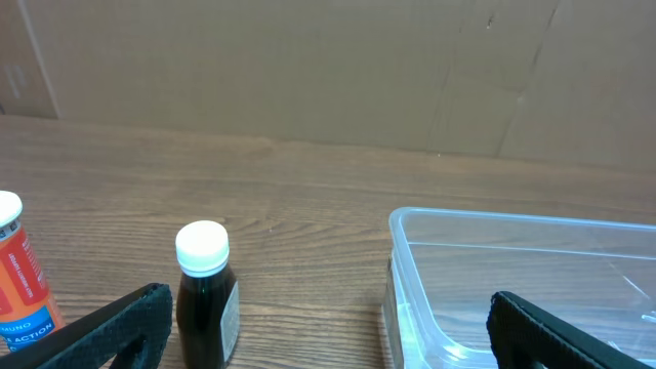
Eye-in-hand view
### Moving sideways at a steady speed, the dark bottle located at (208, 293) would exit the picture slowest by heading which way, left or right?
right

### If a tag for the gripper must sit beside it facing the dark bottle located at (208, 293), should it go on the gripper's left or right side?
left

### If this image were spun half a turn, would the gripper appear left of the white cap located at (201, 239)?
yes

### From the camera's view, which way, left or right, would the gripper need to slide to meet the white cap located at (201, 239)?
left

